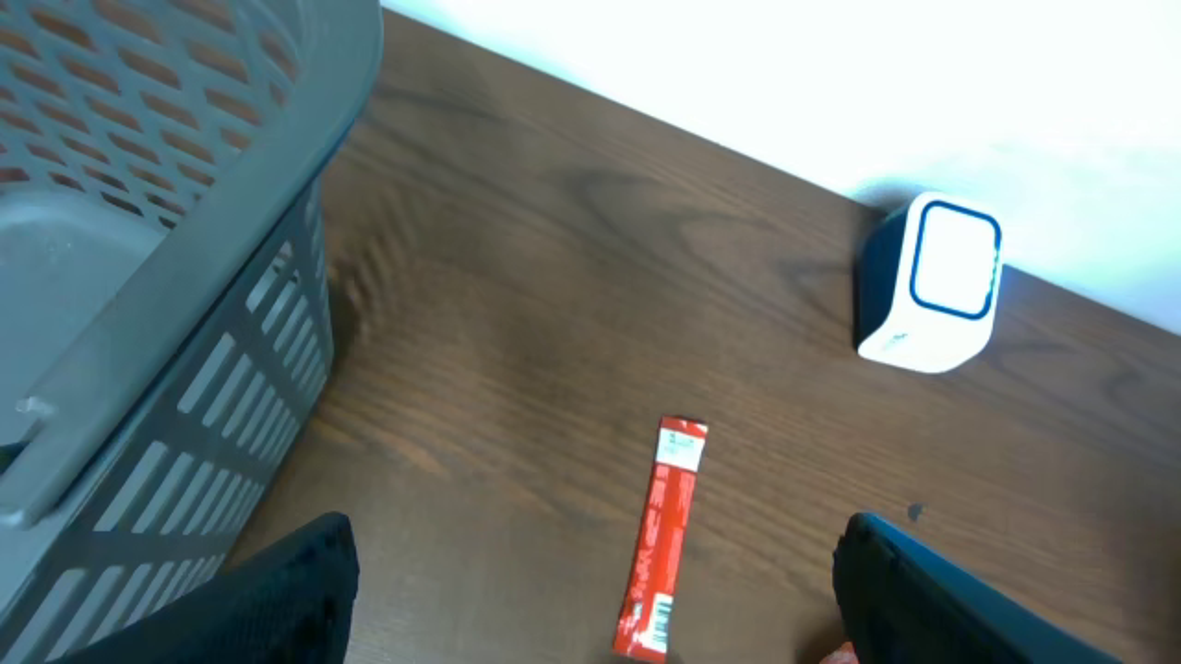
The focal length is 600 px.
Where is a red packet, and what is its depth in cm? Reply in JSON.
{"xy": [641, 633], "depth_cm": 37.8}
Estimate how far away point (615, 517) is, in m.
0.405
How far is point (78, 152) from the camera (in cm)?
31.7
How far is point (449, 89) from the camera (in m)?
0.499
